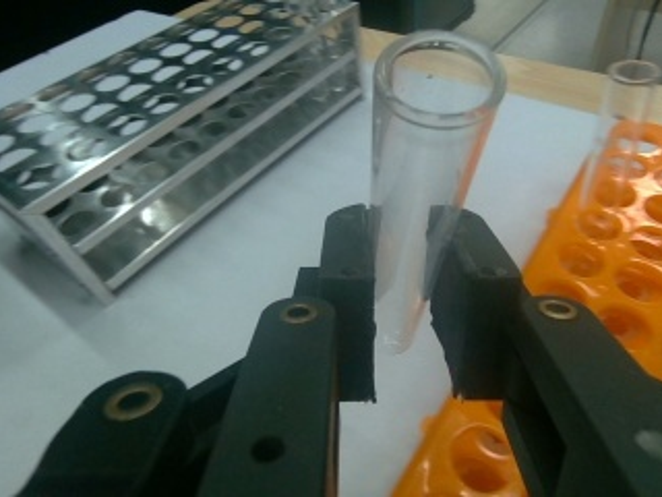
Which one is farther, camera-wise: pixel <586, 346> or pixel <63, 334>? pixel <63, 334>
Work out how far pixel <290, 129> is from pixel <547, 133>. 181 millimeters
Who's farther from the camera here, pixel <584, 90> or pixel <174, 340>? pixel <584, 90>
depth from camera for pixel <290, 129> 320 millimeters
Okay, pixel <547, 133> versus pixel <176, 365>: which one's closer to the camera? pixel <176, 365>
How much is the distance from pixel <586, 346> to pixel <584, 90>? 383 millimeters
